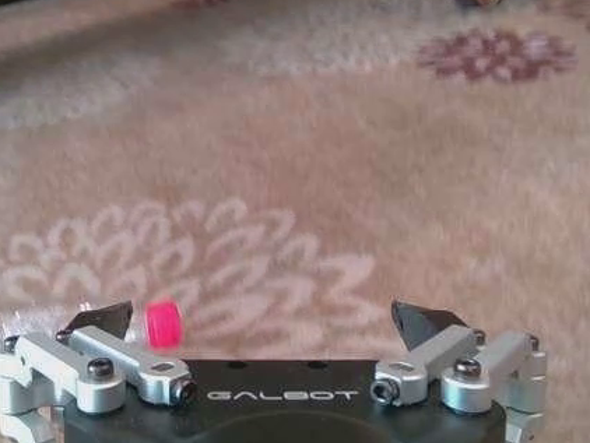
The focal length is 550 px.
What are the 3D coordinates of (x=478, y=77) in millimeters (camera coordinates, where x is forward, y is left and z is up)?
(717, -234, 186)

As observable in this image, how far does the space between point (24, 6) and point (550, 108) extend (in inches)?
61.59

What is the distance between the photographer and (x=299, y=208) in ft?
1.703

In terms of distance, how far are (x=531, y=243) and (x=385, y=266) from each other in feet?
0.376

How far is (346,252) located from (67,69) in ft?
2.489

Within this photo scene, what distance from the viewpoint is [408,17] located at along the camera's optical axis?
964mm

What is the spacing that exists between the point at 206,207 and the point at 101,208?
116mm

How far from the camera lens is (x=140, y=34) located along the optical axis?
1105mm

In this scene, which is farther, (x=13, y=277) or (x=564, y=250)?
(x=13, y=277)

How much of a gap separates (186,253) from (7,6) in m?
1.567

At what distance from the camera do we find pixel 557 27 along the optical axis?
83.0 cm

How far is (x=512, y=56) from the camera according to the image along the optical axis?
2.493 ft

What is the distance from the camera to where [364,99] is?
70.2cm

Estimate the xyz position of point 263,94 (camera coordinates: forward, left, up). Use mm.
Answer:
(755, 45, 179)

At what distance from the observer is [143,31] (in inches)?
44.30

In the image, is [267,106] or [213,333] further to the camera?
[267,106]

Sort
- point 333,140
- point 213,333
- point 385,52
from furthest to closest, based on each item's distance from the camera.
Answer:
point 385,52
point 333,140
point 213,333

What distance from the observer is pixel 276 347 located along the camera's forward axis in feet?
1.270

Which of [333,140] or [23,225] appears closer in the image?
[23,225]

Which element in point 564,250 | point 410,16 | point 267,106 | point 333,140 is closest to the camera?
point 564,250

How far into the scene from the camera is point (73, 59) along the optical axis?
1020mm

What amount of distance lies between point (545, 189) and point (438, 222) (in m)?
0.104

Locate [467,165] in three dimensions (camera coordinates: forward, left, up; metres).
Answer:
(0.549, -0.166, 0.056)
